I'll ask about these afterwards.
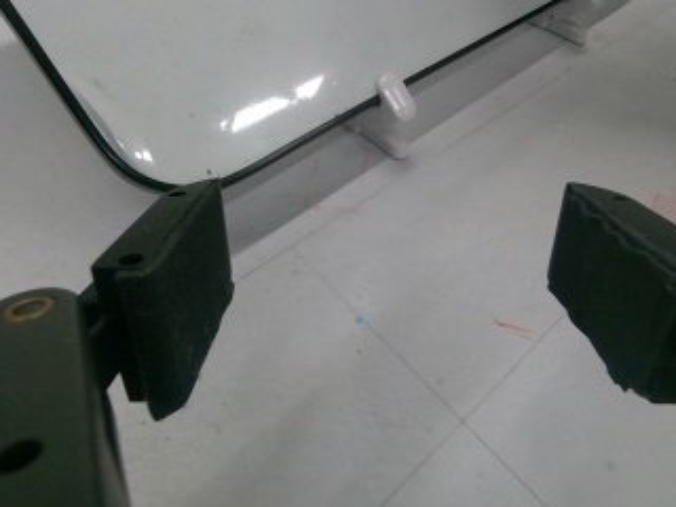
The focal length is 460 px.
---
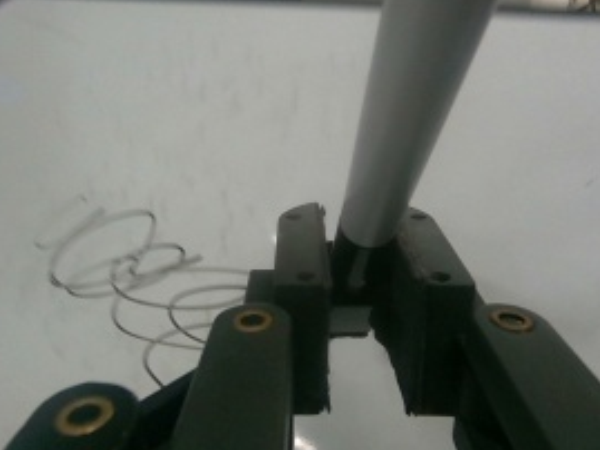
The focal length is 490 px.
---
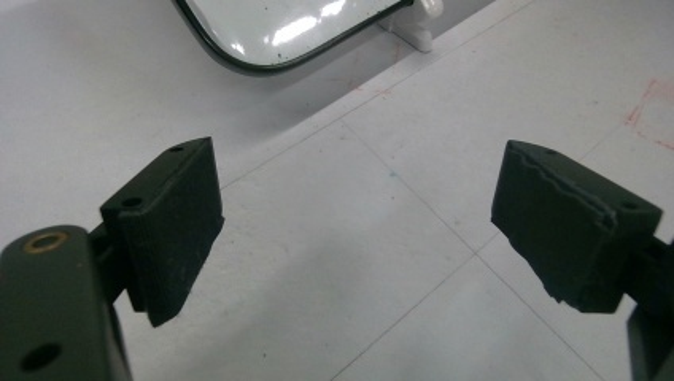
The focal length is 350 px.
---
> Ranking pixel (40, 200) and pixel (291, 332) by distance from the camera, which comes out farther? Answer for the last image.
Pixel (40, 200)
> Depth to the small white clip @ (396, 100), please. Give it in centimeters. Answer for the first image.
19.6 cm
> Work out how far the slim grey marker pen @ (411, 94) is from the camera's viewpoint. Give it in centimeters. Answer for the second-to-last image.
5.4 cm
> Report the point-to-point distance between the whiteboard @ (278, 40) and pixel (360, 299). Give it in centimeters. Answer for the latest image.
11.8 cm
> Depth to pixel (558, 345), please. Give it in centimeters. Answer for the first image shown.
16.5 cm
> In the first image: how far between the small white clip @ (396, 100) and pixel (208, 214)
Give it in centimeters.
12.2 cm
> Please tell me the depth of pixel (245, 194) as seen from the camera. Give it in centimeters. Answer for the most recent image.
16.0 cm
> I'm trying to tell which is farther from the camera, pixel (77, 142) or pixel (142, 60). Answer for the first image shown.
Pixel (77, 142)
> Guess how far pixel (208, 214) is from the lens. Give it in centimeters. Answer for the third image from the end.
10.4 cm
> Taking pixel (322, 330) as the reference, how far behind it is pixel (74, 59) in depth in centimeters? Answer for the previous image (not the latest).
17.7 cm
